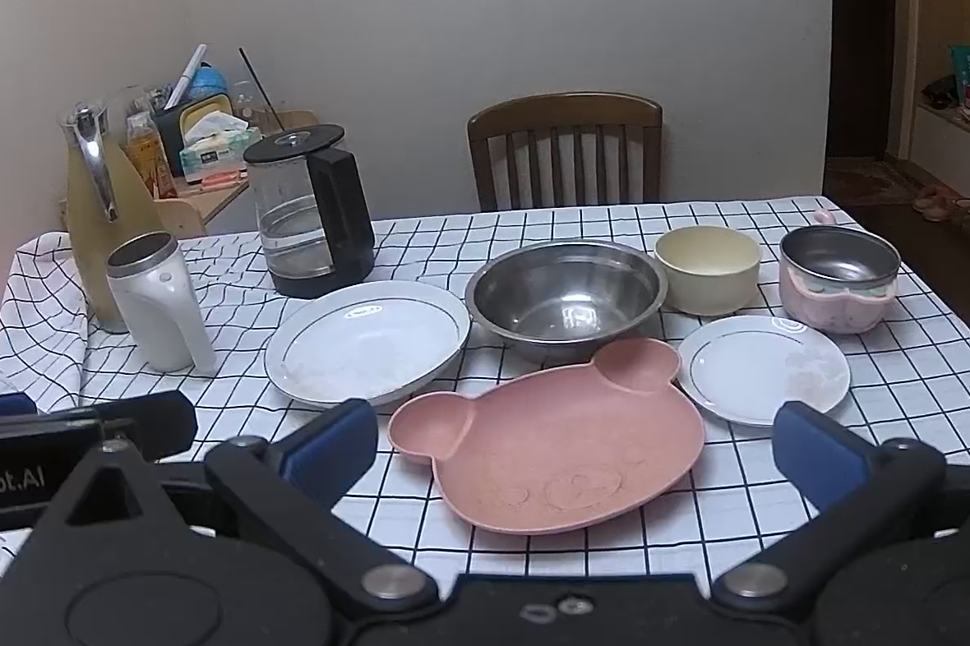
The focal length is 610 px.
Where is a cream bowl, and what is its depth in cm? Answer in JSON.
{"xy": [720, 283], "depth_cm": 56.4}
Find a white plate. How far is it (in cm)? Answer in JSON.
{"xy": [747, 364], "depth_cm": 51.6}
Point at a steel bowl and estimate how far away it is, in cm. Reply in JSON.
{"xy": [834, 256], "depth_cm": 59.8}
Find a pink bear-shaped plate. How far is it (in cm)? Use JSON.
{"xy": [560, 449], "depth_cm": 44.6}
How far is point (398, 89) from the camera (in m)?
1.362
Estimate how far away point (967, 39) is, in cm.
251.6
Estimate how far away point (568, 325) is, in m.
0.602
